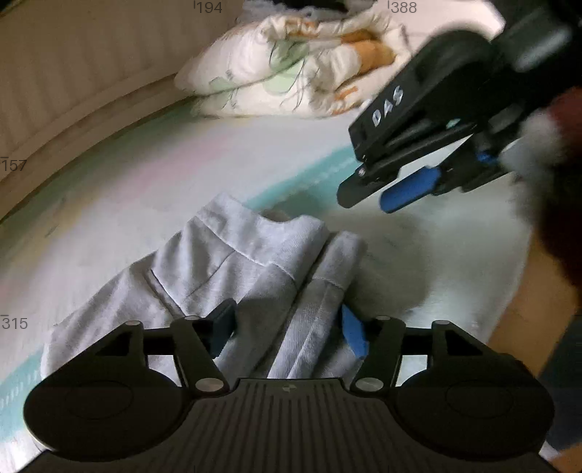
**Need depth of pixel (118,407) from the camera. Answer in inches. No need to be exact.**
2 inches

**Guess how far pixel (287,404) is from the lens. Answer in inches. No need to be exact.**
2 inches

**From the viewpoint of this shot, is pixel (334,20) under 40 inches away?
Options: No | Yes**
Yes

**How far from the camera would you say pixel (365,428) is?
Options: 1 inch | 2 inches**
2 inches

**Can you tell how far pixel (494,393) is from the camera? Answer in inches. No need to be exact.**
2 inches

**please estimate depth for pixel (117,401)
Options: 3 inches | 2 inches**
2 inches

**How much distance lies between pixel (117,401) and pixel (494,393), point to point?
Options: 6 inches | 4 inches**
4 inches

